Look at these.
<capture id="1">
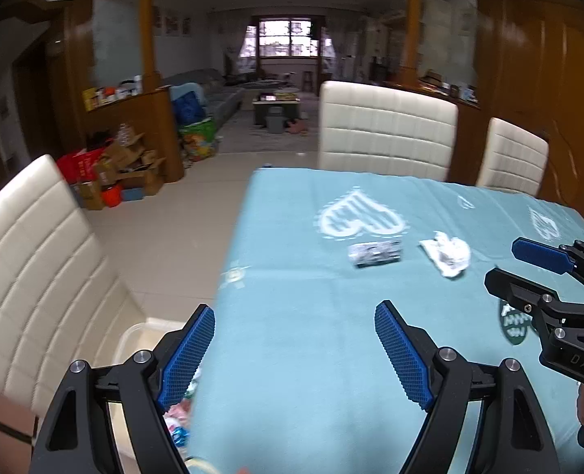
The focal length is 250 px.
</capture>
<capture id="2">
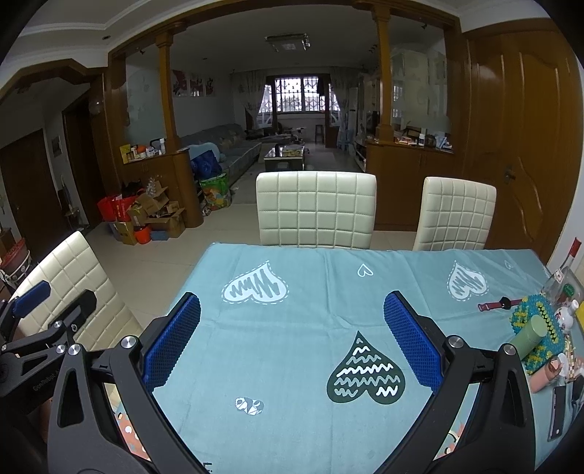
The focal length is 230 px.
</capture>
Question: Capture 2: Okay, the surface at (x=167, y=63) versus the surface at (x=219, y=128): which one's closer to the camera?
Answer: The surface at (x=167, y=63)

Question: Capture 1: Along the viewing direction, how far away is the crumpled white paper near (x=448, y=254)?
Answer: 334 millimetres

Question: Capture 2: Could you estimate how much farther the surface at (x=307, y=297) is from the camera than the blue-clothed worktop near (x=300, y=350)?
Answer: 120 millimetres

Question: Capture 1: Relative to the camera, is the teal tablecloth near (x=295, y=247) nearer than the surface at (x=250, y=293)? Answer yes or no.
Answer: No

